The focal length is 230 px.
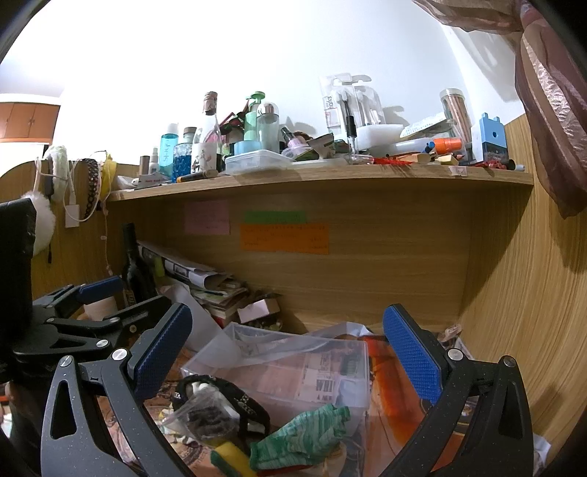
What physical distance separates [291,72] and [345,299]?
55.8 cm

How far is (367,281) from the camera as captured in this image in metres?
0.456

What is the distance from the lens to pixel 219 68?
500mm

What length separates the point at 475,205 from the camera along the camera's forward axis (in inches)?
13.24

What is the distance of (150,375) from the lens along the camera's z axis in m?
0.063

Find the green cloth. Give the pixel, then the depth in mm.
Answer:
[301, 437], 161 mm

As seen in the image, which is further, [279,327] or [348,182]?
[279,327]

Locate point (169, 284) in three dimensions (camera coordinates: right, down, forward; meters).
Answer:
(-0.255, 0.089, 0.433)

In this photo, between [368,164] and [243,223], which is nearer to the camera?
[368,164]

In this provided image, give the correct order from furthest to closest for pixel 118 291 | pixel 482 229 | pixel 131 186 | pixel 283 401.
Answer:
pixel 131 186
pixel 482 229
pixel 283 401
pixel 118 291

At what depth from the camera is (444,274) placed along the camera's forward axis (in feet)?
1.303

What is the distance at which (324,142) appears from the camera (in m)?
0.221

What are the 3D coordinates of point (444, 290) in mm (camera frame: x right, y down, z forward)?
(339, 102, 399)

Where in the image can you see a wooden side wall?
(521,294)

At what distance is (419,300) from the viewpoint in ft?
1.386

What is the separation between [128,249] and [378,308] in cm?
53.9

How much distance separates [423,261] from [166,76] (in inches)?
38.34

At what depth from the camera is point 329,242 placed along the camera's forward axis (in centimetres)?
47.0

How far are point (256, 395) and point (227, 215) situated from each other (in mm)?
408
